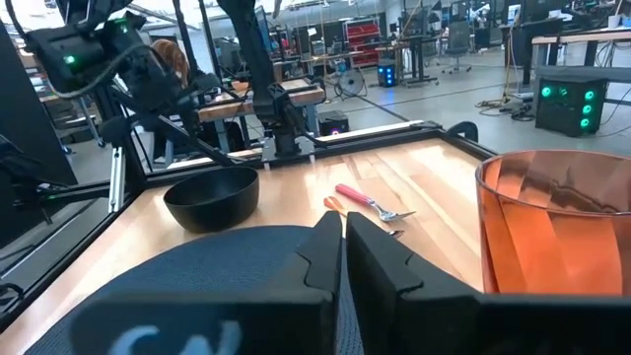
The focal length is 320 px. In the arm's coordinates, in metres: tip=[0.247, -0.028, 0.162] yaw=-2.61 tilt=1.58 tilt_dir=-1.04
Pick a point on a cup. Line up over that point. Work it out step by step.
Cup: pixel (555, 192)
Where the gripper would land: below the image
Offset right in the image ≈ 0.147 m
Offset up in the image ≈ 0.102 m
Image right, in the arm's axes = (cos(yaw), sin(yaw)) = (cos(-2.61), sin(-2.61)) = (-0.862, -0.507)
Image up, in the arm's axes = (-sin(yaw), cos(yaw)) = (0.507, -0.862)
Move = offset right · image right + offset up · image up = 0.147 · (-0.862, -0.507) + 0.102 · (0.507, -0.862) = (-0.075, -0.162) m
Target = tip + move = (0.247, -0.028) + (-0.075, -0.162) = (0.172, -0.190) m
Distance to move = √((-0.075)² + (-0.162)²) = 0.179 m
Lined up before moving (within 0.02 m)? 0.179 ≥ 0.02, so no
